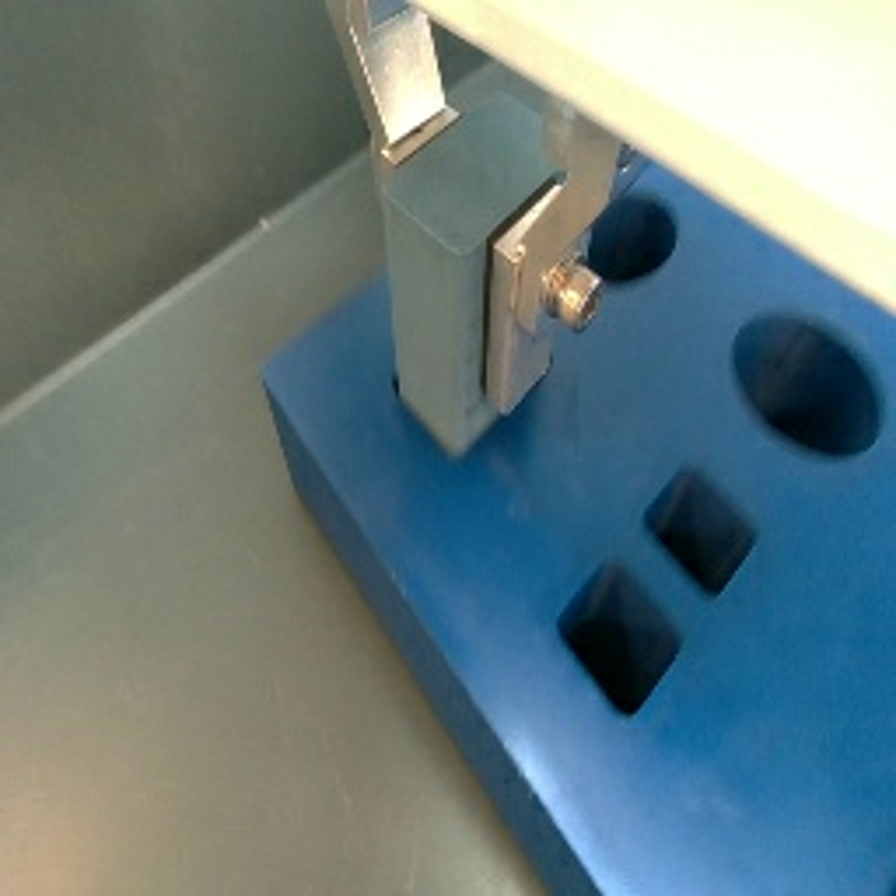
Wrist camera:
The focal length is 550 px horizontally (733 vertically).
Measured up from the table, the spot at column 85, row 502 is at zero millimetres.
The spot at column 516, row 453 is fifty-one millimetres above the table.
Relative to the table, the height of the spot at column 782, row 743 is fifty-one millimetres.
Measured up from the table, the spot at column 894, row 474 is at fifty-four millimetres.
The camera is one hundred seventy-two millimetres above the table.
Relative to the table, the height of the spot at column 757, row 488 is fifty-four millimetres.
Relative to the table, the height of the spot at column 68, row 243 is thirty-one millimetres.
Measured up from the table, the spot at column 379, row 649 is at zero millimetres.
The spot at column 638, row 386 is fifty-three millimetres above the table.
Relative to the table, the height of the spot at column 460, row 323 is eighty-five millimetres.
